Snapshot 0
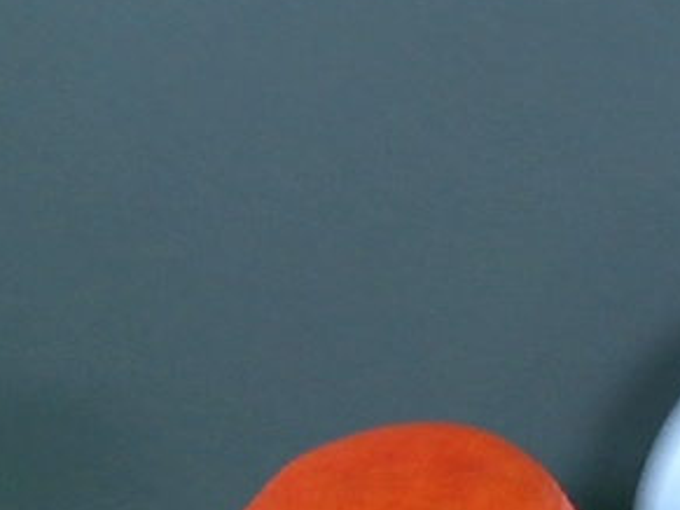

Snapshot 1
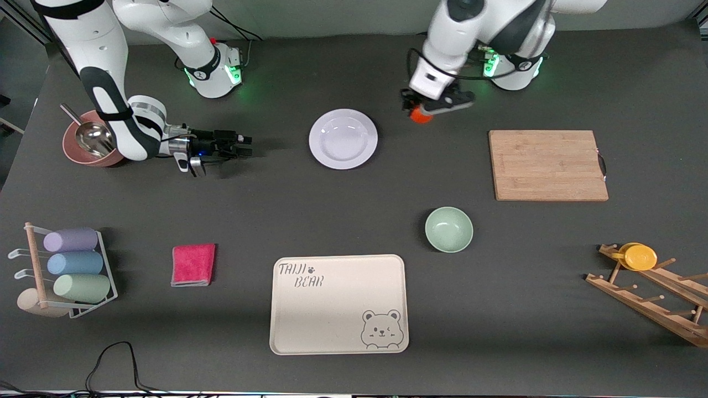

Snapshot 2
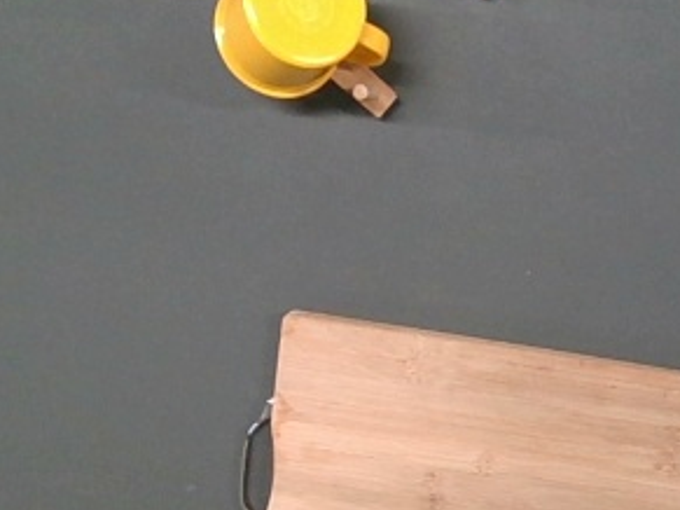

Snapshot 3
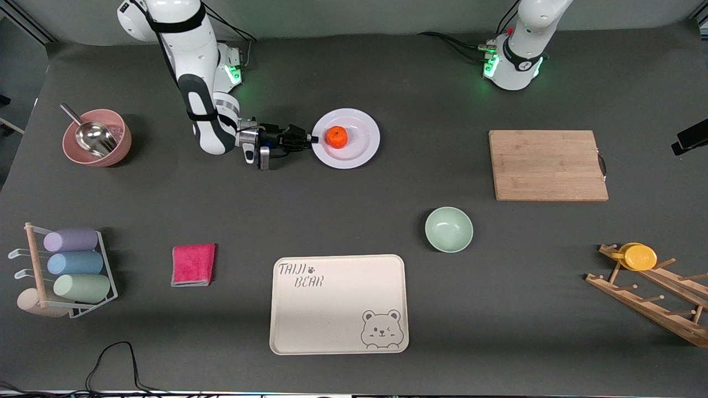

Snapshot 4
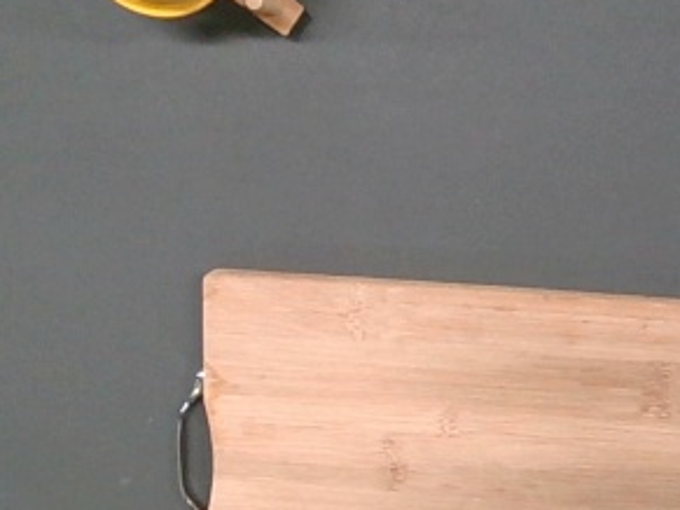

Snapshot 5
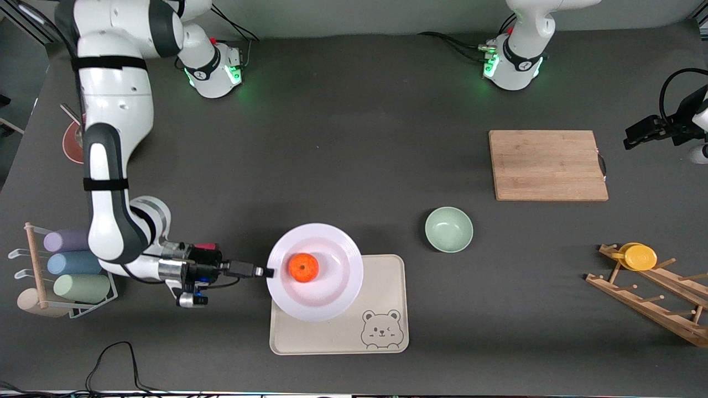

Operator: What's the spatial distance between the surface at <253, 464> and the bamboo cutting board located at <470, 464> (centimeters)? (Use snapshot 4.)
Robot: The straight-line distance between the surface at <253, 464> and the bamboo cutting board located at <470, 464> is 13.6cm.
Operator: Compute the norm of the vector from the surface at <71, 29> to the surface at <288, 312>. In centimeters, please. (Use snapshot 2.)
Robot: Measured in 3D, the distance from the surface at <71, 29> to the surface at <288, 312> is 23.3cm.
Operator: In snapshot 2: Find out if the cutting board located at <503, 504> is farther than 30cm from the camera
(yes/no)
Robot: yes
